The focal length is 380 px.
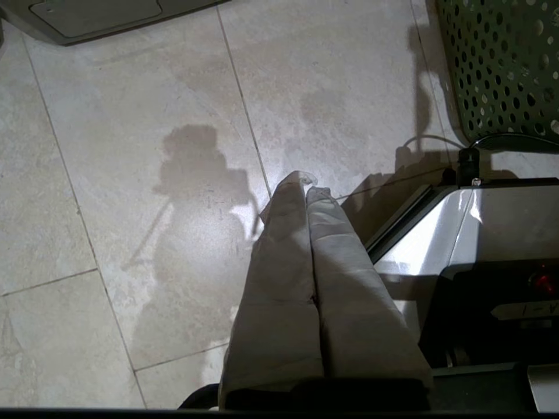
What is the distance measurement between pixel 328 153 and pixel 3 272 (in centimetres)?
62.7

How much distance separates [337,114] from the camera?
2.274 ft

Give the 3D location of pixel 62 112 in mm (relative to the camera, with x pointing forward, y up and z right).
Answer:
(650, 170, -380)

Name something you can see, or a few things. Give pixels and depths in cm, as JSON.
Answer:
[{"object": "basket", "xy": [525, 64], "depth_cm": 48.5}]

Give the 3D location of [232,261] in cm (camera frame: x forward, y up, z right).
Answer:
(69.9, -9.6, -8.9)

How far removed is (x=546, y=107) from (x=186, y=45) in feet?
1.805

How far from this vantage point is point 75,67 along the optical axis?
0.645m

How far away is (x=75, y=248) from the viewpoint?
2.202ft

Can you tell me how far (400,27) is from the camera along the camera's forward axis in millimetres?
690

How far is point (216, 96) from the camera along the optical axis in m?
0.673

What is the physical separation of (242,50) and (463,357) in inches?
23.17

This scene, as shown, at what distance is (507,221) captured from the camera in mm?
458

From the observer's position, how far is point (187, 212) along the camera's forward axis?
0.684m

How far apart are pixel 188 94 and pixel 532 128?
528 mm

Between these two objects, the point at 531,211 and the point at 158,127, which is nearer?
the point at 531,211

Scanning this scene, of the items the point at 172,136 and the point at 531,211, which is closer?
the point at 531,211

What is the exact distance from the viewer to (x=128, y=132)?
663mm
